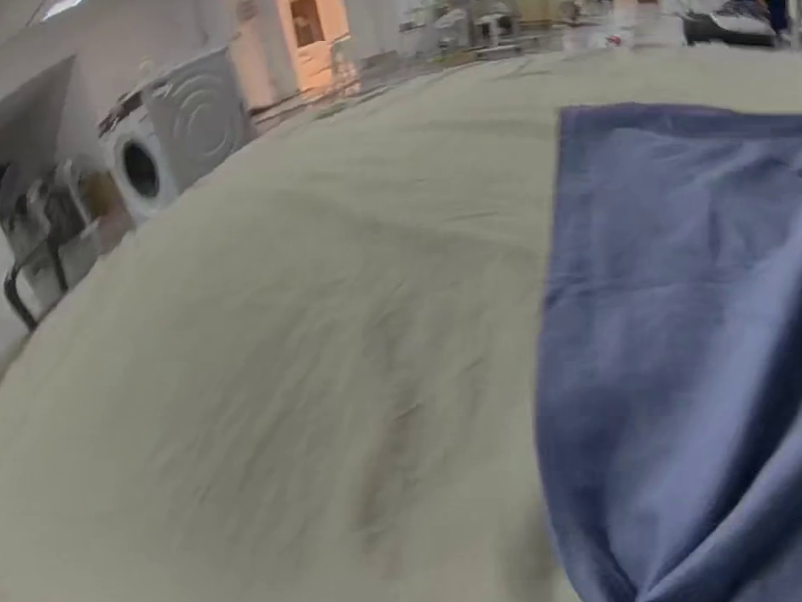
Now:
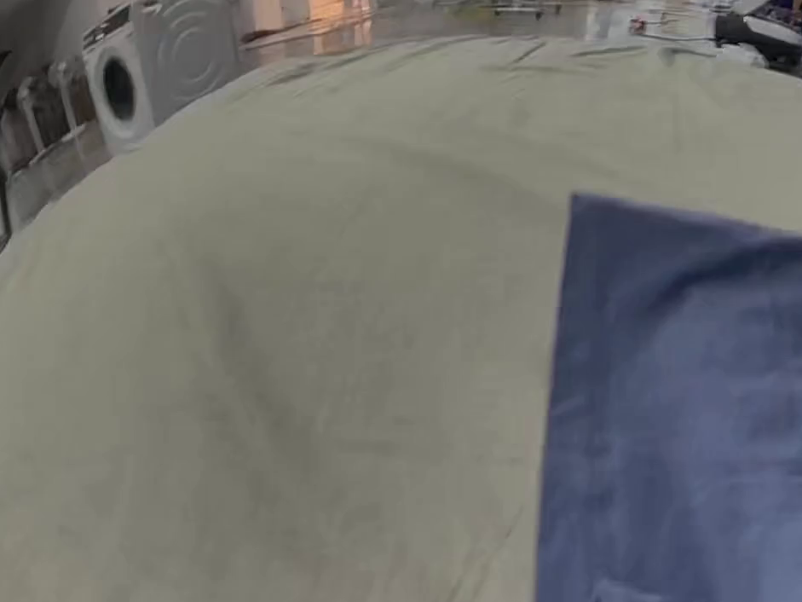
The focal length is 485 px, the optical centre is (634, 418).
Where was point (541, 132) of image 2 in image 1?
[555, 102]
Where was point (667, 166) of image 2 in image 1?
[644, 105]
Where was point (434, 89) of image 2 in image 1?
[467, 96]
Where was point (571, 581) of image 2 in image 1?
[609, 222]
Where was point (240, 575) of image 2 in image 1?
[422, 260]
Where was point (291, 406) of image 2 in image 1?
[440, 210]
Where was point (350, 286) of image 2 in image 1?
[459, 172]
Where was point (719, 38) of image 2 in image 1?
[691, 40]
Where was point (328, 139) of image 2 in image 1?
[401, 130]
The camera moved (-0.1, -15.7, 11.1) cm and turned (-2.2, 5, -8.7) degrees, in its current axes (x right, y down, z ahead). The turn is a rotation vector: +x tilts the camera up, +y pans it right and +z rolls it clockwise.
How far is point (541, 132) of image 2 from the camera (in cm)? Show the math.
Same point in image 1: (555, 102)
Lens distortion: too large to triangulate
Depth ≈ 31.5 cm
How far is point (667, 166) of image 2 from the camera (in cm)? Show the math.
Same point in image 1: (644, 105)
Lens distortion: too large to triangulate
Depth ≈ 29.7 cm
